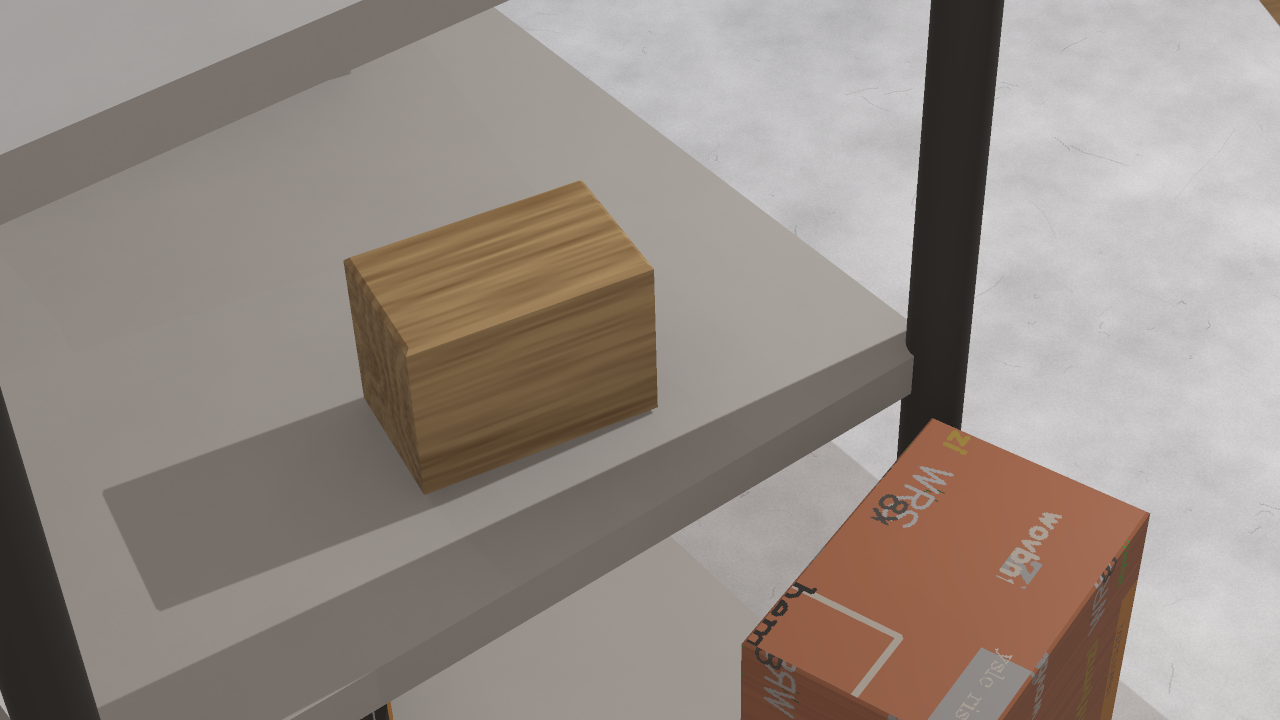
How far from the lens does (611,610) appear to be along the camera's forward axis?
2.542ft

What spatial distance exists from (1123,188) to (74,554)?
1.785 ft

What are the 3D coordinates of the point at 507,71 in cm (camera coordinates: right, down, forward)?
(-4.1, -9.0, 70.4)

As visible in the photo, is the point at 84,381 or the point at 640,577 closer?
the point at 84,381

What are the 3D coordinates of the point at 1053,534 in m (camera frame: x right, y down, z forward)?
(0.105, 0.044, 0.569)

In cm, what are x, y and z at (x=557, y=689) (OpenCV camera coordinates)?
(-2.8, 11.0, 75.0)

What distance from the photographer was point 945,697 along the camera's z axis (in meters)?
0.53

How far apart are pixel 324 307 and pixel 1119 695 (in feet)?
1.02

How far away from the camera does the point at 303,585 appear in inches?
21.58

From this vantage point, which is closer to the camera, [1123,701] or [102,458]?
[102,458]

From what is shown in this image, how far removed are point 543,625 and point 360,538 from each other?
0.22m

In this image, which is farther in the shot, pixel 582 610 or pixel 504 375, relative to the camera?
pixel 582 610

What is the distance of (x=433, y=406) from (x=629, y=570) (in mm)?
251

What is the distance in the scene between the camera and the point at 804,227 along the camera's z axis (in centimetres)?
94.5

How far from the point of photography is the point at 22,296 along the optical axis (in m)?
0.63

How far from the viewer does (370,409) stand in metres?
0.59

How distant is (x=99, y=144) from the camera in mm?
395

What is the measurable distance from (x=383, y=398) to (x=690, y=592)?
0.23 m

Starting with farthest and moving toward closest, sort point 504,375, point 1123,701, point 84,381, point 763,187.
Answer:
point 763,187 → point 1123,701 → point 84,381 → point 504,375

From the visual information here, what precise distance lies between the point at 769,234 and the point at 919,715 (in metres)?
0.17

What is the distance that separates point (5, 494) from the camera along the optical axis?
1.360 feet

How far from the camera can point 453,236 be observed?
566 mm

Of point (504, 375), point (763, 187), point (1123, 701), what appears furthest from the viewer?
point (763, 187)
